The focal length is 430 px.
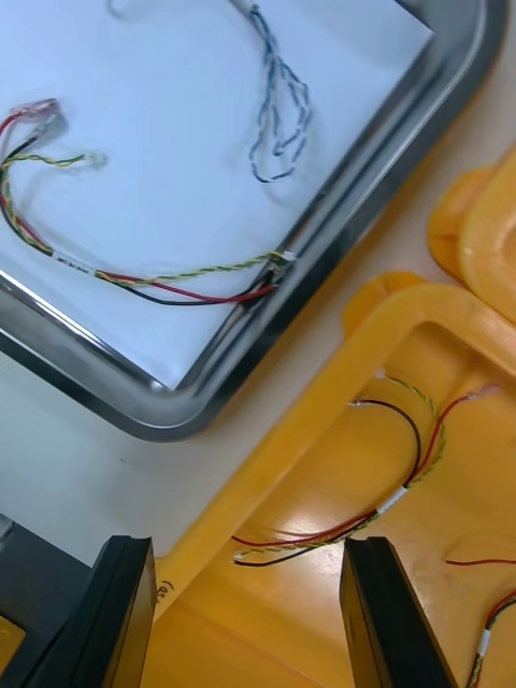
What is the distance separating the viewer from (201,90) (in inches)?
7.67

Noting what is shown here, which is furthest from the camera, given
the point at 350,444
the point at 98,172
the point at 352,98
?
the point at 350,444

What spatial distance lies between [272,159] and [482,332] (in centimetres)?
12.1

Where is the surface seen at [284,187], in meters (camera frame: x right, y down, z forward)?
(0.017, -0.076, 0.205)

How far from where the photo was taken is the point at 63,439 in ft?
0.905

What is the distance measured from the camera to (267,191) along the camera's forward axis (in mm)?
206

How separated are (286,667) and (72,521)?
19.5 centimetres

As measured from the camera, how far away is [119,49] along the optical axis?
19.3 centimetres

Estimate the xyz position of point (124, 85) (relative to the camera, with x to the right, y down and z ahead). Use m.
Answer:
(-0.059, -0.121, 0.197)

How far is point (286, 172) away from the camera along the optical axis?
202 mm

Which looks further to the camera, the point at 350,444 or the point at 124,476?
the point at 124,476

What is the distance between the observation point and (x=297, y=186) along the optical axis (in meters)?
0.204

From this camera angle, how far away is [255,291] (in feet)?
0.725

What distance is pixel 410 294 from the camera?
0.501ft

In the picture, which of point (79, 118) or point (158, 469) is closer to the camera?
point (79, 118)

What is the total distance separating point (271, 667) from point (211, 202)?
33.0cm

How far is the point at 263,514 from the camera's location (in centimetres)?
27.1

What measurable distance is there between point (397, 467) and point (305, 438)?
0.337 feet

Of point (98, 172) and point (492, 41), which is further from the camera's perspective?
point (98, 172)

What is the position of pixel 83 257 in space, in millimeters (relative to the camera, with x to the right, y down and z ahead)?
(-89, -46, 228)

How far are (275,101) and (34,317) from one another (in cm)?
16.7

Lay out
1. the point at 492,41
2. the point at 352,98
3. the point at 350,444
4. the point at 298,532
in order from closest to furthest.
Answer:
the point at 492,41
the point at 352,98
the point at 350,444
the point at 298,532

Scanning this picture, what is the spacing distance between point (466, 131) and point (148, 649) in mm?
347
